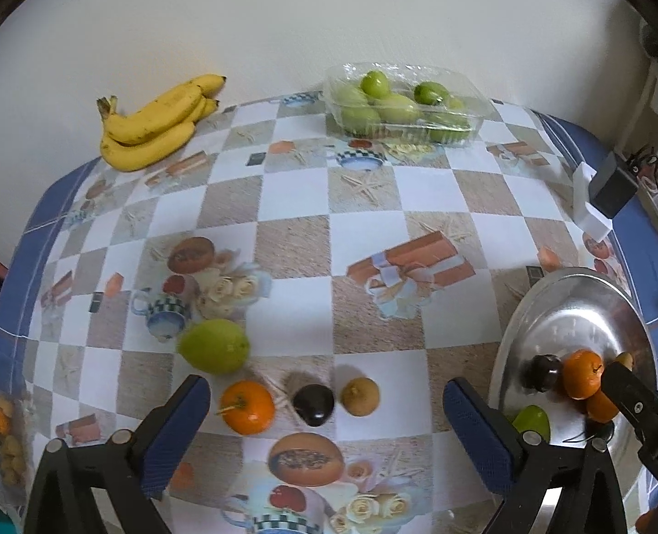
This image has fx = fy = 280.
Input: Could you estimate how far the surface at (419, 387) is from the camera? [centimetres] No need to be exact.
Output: Approx. 17 cm.
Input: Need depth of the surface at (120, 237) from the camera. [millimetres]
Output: Approx. 263 mm.
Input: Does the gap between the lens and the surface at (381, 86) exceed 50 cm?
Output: Nope.
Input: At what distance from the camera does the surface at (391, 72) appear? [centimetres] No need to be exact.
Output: Approx. 30 cm.
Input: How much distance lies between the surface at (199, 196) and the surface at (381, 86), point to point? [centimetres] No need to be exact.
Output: Approx. 26 cm.
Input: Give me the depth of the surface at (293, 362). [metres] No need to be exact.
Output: Approx. 0.19 m.
